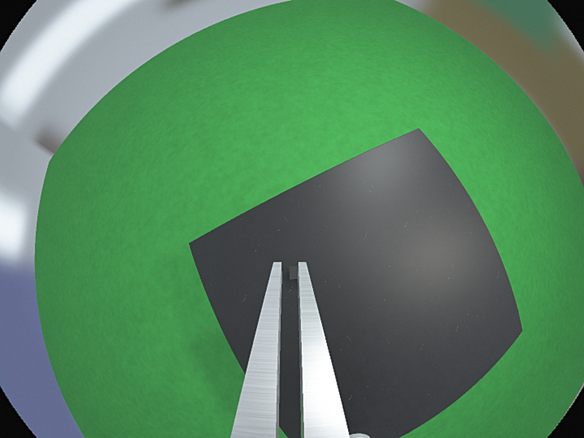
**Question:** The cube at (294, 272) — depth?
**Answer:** It's about 41.0cm away.

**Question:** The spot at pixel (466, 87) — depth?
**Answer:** It's about 145.0cm away.

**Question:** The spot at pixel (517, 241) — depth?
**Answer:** It's about 97.1cm away.

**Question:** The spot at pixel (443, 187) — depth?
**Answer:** It's about 44.4cm away.

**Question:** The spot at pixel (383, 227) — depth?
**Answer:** It's about 43.8cm away.

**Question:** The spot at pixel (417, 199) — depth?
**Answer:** It's about 44.5cm away.

